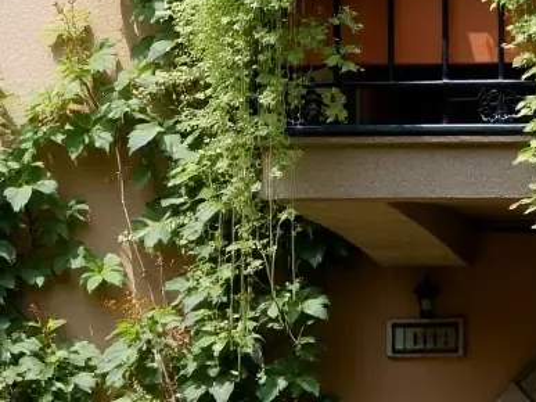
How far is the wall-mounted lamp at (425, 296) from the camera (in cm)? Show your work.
Edge pixels: (426, 274), (426, 319)
True size ≈ 13.0 cm
Size in the image = 319 − 274 = 45 px
Focal length ≈ 5130 px
Depth = focal length × true size / size in the image = 5130 × 13.0 / 45 = 1482.0 cm
